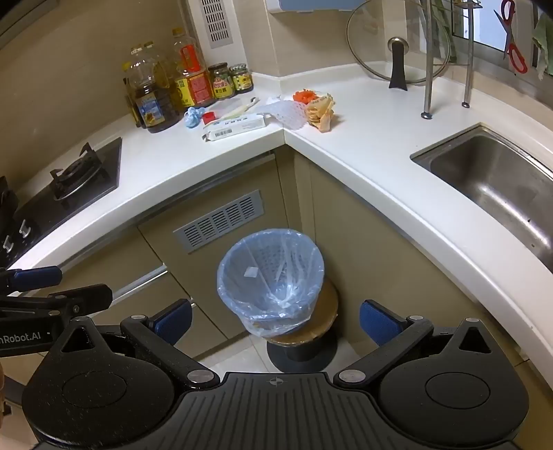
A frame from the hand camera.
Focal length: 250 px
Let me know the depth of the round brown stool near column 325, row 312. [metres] Approximately 0.691 metres.
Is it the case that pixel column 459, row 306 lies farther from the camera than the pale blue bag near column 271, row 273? No.
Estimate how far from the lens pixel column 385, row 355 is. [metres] Approximately 0.065 metres.
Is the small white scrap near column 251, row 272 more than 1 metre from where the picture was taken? No.
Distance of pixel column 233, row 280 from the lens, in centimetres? Approximately 63.0 centimetres.
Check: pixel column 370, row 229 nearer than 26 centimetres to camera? No.
